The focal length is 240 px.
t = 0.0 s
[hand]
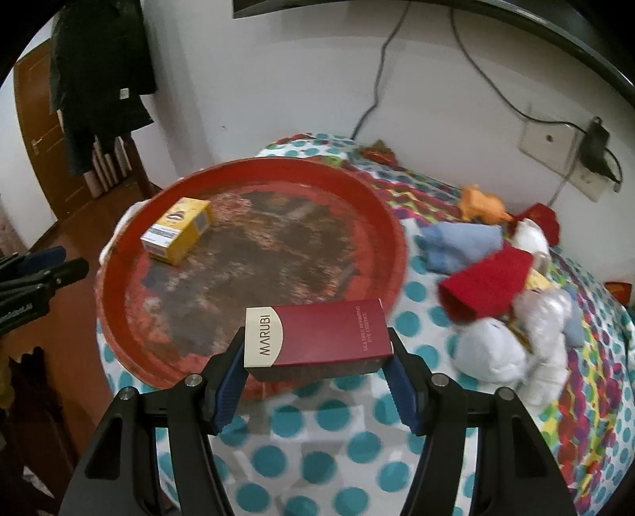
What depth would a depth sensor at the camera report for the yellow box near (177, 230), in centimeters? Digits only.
23.5
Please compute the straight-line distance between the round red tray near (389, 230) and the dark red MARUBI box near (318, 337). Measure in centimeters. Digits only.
16.8
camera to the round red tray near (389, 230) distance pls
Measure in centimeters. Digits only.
23.3
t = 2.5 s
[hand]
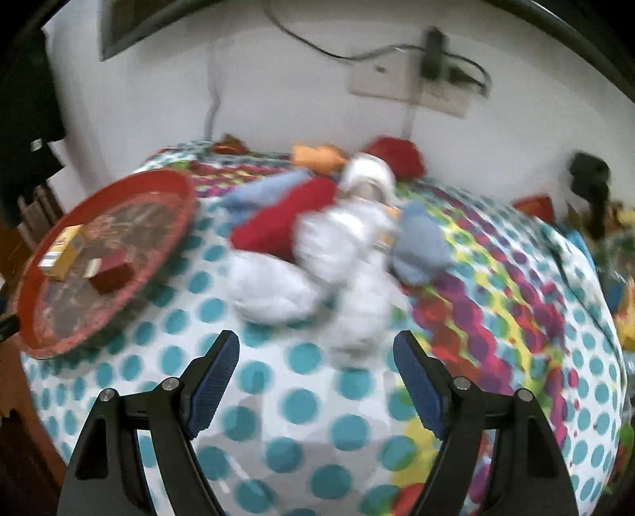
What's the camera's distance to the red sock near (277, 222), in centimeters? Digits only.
18.3
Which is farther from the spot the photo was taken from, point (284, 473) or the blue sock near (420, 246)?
blue sock near (420, 246)
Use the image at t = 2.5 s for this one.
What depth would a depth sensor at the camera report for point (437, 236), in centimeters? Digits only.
18.4
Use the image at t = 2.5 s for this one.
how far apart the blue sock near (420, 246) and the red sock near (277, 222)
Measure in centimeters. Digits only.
11.5
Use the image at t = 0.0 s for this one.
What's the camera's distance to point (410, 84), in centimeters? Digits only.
28.7
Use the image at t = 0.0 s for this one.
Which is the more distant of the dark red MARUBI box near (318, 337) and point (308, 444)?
point (308, 444)
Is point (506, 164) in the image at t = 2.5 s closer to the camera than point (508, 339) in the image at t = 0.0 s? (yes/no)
no
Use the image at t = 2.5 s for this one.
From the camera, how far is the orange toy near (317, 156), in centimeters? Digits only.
30.0
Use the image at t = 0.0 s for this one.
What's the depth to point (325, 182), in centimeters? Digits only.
32.3
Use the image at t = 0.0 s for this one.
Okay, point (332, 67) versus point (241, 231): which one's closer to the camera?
point (241, 231)
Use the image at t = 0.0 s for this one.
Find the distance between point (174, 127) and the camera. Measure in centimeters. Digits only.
80.0
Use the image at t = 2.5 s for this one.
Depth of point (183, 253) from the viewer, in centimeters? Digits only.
22.4
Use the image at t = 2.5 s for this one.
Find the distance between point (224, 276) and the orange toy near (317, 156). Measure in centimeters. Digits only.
19.9
